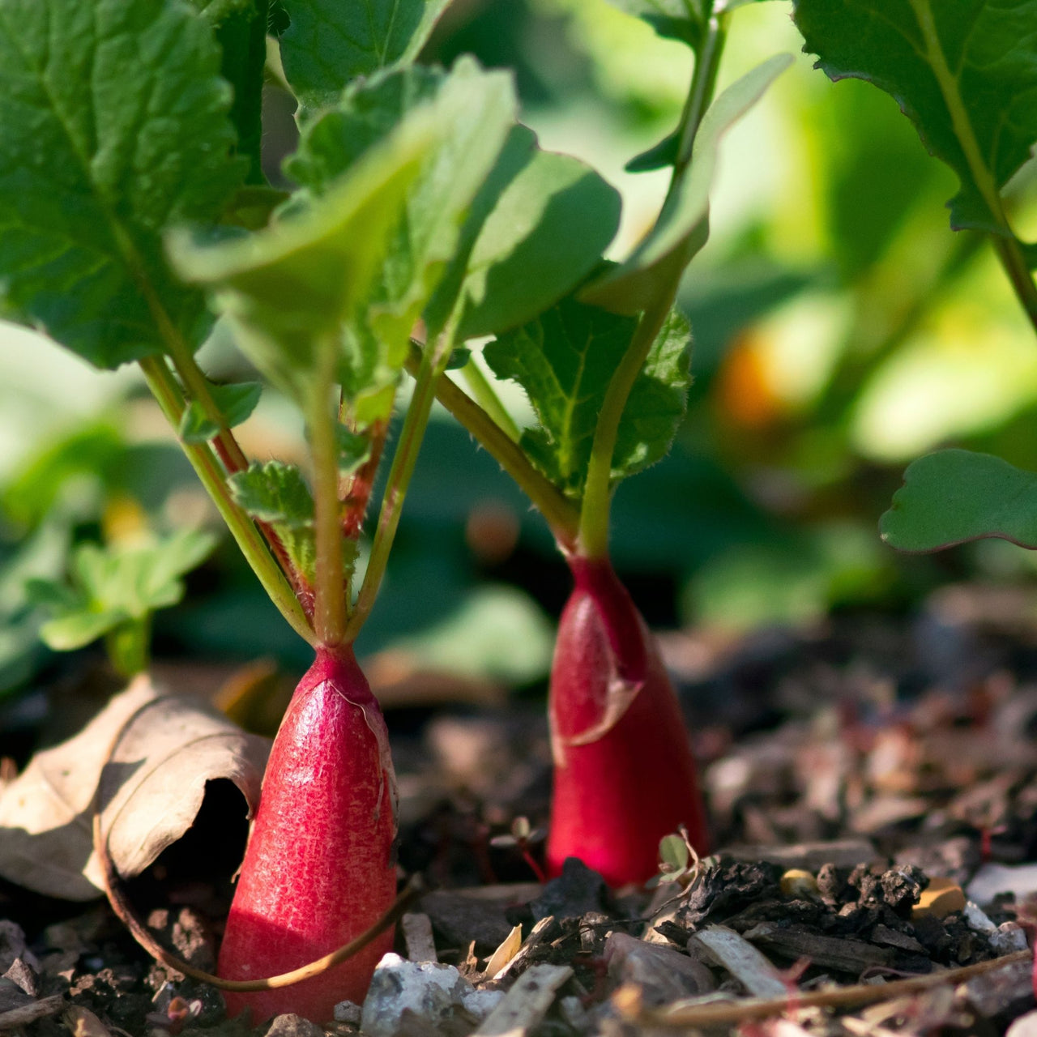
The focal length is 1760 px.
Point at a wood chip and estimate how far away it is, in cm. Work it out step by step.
Pixel: (821, 949)
Edge pixels: (744, 934), (892, 962)
Size in pixels = sqrt((892 - 744)^2 + (962 - 934)^2) = 151 px
True size: about 2.2 cm
Depth = focal length * true size / size in pixels = 1760 * 2.2 / 151 = 25.6 cm
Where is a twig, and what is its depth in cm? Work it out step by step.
Pixel: (804, 1000)
Edge pixels: (629, 1018), (1030, 956)
Size in pixels = sqrt((1030 - 629)^2 + (1018 - 956)^2) = 406 px
True size: about 5.3 cm
Depth = focal length * true size / size in pixels = 1760 * 5.3 / 406 = 23.0 cm
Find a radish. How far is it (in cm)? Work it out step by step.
Pixel: (578, 471)
Edge pixels: (590, 863), (708, 17)
Size in pixels = sqrt((708 - 590)^2 + (863 - 17)^2) = 854 px
True size: about 13.5 cm
Depth = focal length * true size / size in pixels = 1760 * 13.5 / 854 = 27.8 cm
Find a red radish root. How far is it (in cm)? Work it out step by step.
Pixel: (317, 847)
Edge pixels: (289, 1009), (348, 648)
Size in pixels = sqrt((348 - 289)^2 + (1009 - 648)^2) = 366 px
True size: about 5.4 cm
Depth = focal length * true size / size in pixels = 1760 * 5.4 / 366 = 26.0 cm
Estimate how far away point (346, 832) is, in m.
0.258
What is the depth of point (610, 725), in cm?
28.4
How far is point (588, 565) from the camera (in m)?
0.282
